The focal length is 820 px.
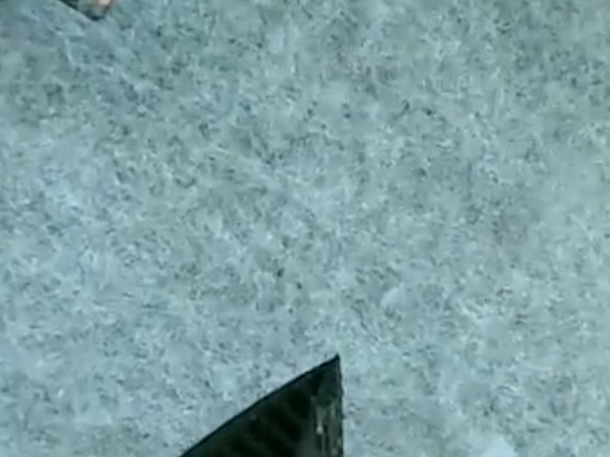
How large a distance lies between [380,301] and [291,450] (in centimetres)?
5.8

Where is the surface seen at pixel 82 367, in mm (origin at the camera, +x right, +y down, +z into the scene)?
(-42, 27, 162)

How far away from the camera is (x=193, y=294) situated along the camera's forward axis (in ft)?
0.529

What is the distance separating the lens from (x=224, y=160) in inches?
6.21

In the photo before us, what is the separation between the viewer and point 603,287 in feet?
0.553

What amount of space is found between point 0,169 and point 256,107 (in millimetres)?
47

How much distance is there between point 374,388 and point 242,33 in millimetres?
75

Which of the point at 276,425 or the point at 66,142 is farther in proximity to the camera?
the point at 66,142

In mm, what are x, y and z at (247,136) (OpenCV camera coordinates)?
(-11, -17, 157)

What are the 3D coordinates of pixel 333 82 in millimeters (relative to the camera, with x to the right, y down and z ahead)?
(5, -28, 157)

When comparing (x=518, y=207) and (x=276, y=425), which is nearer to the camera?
(x=276, y=425)

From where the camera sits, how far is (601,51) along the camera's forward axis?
0.525 feet

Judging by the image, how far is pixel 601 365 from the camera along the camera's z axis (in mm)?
172

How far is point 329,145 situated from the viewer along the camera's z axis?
0.521ft

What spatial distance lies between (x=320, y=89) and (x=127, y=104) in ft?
0.115

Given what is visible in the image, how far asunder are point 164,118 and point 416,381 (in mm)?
73

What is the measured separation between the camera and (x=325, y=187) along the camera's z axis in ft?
0.525

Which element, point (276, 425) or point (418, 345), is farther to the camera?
point (418, 345)

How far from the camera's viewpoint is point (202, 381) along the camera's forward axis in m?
0.164

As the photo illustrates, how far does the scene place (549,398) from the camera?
0.172m

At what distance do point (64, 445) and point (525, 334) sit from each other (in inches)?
3.75
